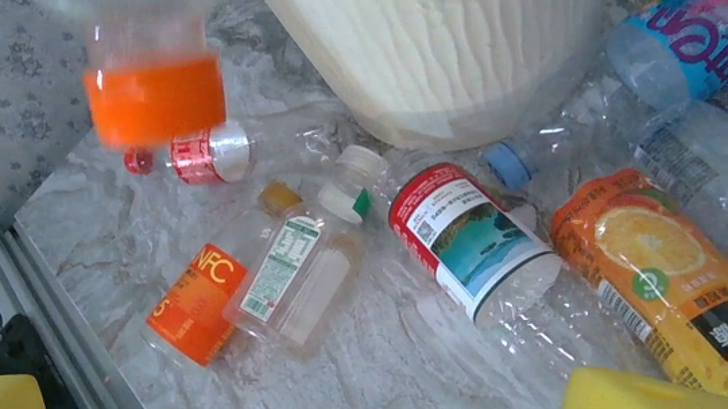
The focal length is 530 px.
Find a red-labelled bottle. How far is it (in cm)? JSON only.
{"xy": [472, 239], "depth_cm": 30.6}
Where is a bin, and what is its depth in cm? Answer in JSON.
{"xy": [472, 23], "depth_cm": 29.7}
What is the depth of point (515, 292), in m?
0.284
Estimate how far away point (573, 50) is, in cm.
35.1
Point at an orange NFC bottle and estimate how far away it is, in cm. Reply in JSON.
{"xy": [196, 305], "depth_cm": 38.1}
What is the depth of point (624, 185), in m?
0.285
